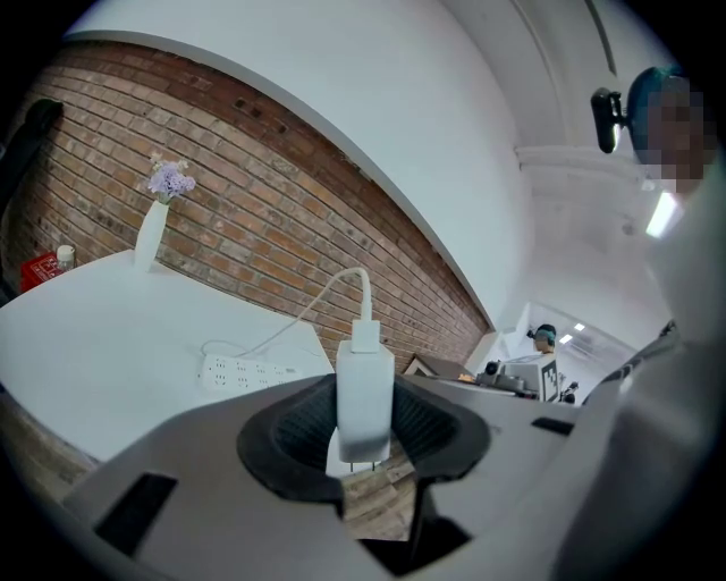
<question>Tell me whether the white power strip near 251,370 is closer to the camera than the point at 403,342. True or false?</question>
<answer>True.</answer>
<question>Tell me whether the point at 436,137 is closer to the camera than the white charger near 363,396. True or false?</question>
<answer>False.</answer>
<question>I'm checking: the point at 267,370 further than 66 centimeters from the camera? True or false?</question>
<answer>False.</answer>
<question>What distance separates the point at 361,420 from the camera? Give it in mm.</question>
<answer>About 87 millimeters.</answer>
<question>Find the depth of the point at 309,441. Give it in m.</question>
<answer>Close to 0.06 meters.</answer>
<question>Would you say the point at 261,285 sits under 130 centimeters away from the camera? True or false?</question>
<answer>True.</answer>
